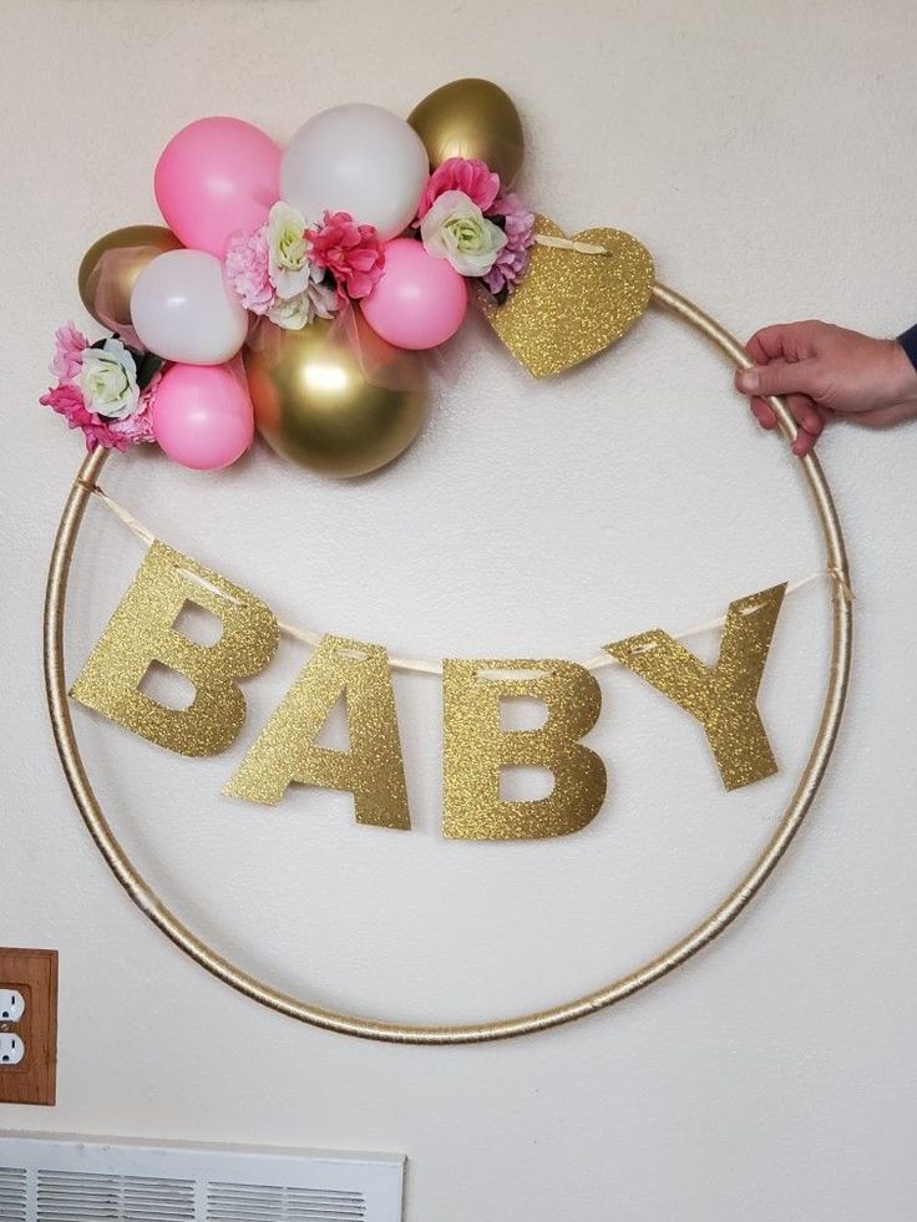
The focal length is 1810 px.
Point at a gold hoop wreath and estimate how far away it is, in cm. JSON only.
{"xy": [485, 1024], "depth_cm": 167.1}
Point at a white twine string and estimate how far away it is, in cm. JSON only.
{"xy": [435, 669], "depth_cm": 166.1}
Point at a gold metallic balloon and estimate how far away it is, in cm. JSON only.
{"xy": [335, 395], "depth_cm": 155.2}
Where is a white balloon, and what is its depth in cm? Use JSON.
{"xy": [356, 167], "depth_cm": 150.7}
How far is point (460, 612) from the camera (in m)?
1.697
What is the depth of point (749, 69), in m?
1.669
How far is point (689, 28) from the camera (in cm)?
166.9
